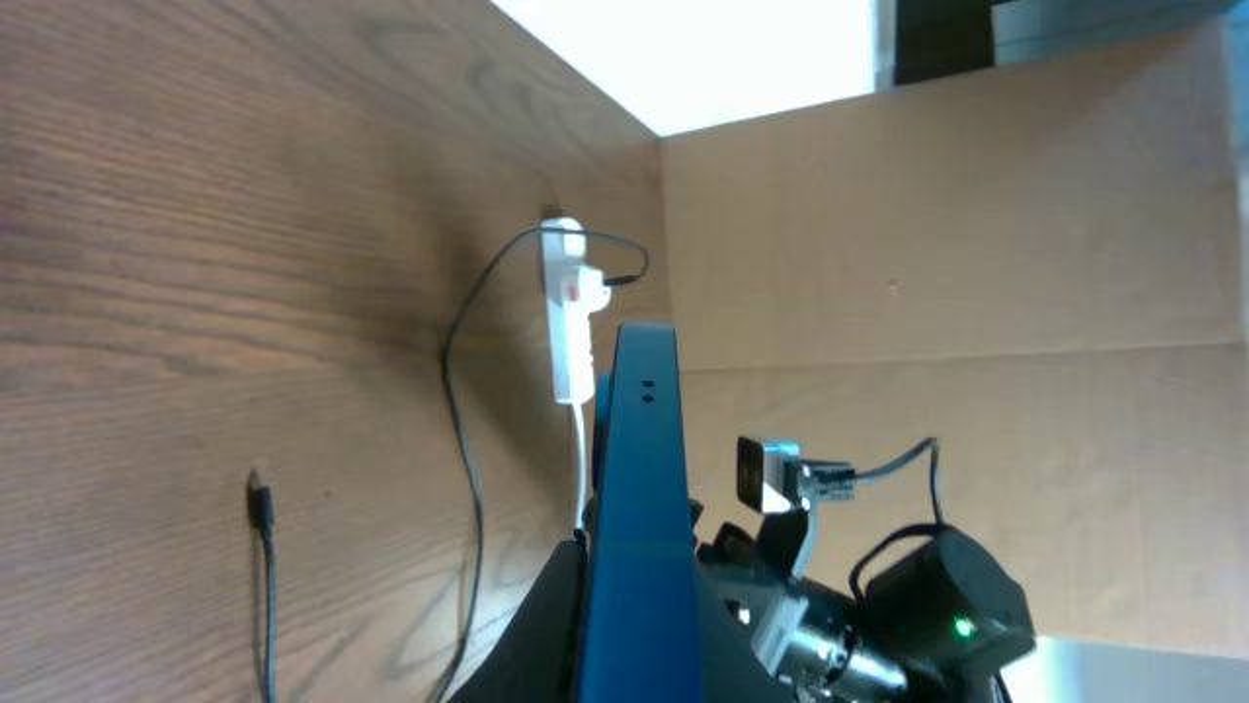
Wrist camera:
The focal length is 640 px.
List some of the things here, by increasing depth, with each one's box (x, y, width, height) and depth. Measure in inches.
black USB cable: [248, 471, 29, 232], 14.5 in
white plug: [541, 217, 70, 189], 26.8 in

